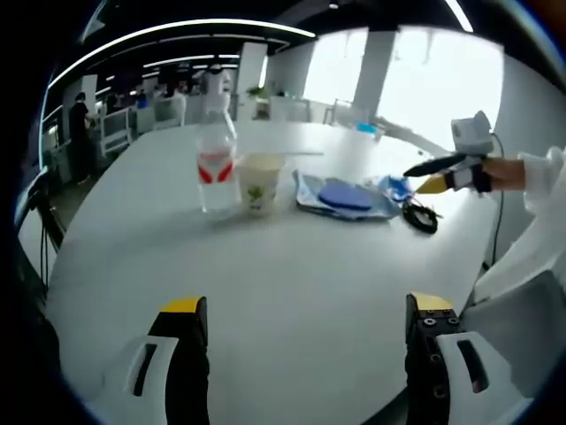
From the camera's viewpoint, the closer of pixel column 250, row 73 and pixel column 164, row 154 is pixel column 164, row 154.
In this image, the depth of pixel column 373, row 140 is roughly 111.5 cm.
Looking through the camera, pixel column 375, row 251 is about 26.7 cm away.
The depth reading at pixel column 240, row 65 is 381.1 cm.
